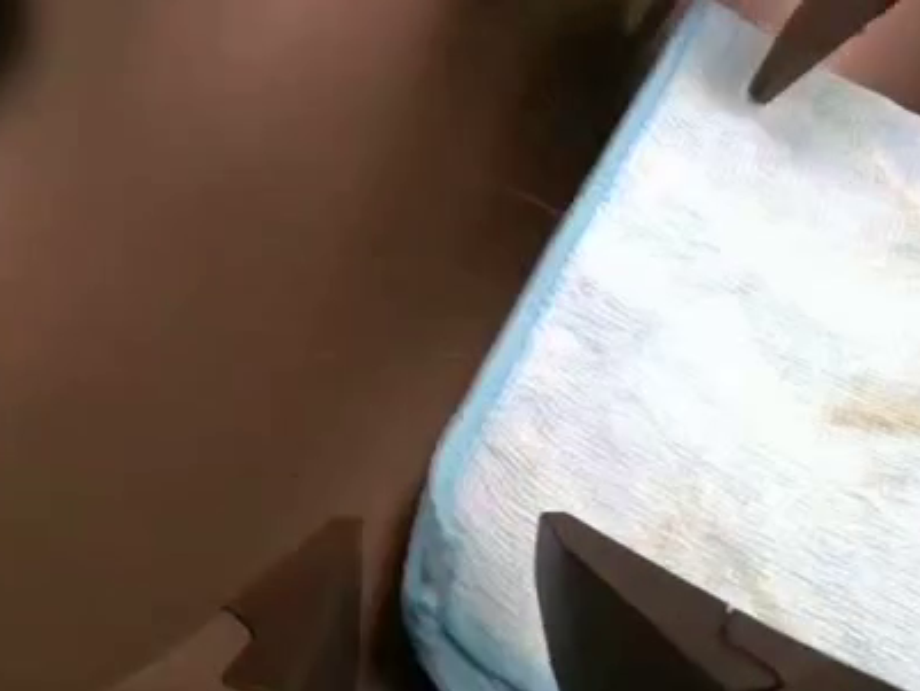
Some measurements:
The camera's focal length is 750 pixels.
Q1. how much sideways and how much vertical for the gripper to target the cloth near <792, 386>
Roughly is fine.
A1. 76 mm right, then 8 mm up

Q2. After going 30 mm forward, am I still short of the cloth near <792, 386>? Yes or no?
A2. yes

